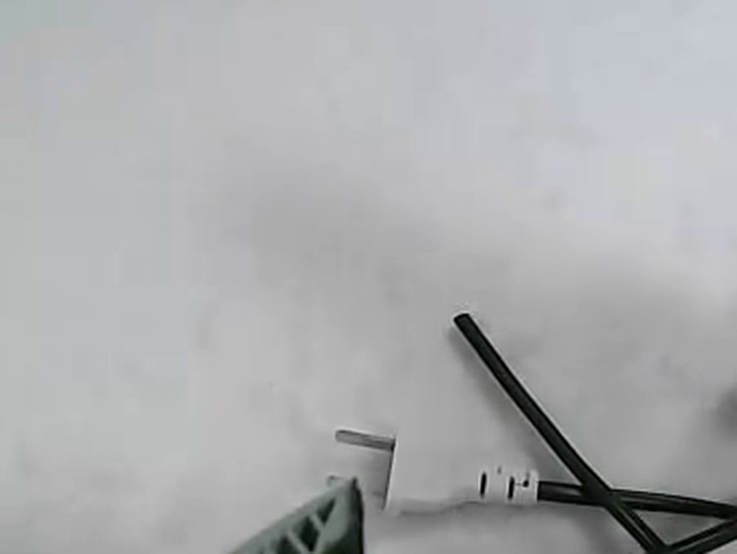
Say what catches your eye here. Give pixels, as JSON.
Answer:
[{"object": "crossed black cables", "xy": [598, 482]}]

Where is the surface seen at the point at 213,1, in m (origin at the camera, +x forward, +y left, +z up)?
(0.336, 0.055, 0.097)

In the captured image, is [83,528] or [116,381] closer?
[83,528]

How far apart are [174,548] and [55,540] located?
31mm

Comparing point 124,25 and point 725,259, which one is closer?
point 725,259

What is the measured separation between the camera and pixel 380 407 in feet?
0.822

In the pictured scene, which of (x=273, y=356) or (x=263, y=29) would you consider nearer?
(x=273, y=356)

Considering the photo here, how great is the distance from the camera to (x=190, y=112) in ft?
1.018

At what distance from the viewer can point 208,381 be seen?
0.848 feet

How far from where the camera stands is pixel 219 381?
25.8 centimetres

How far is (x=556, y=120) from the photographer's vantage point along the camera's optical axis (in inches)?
11.76

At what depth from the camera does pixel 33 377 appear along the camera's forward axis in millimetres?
263

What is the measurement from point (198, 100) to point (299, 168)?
0.149ft

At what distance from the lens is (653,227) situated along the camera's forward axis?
27.5 cm

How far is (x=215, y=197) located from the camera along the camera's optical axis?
0.956 ft

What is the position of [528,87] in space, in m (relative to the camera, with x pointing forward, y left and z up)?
(0.307, -0.053, 0.062)

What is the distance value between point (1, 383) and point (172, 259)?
2.34 inches
